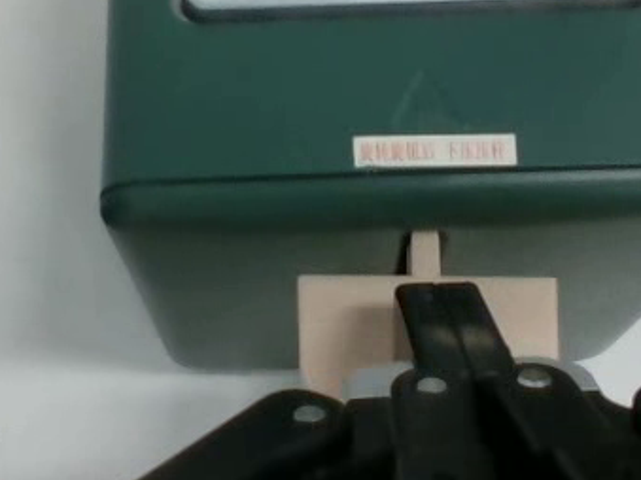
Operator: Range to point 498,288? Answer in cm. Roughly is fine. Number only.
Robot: 22
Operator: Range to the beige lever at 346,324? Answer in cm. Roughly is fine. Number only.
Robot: 22
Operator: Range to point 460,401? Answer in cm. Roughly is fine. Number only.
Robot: 14
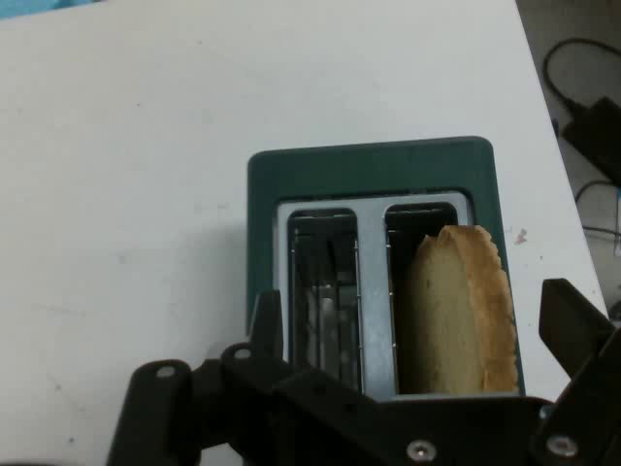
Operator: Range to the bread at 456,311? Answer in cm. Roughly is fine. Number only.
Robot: 24
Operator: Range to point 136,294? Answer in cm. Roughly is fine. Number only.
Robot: 46
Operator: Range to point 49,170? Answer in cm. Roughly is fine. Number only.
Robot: 51
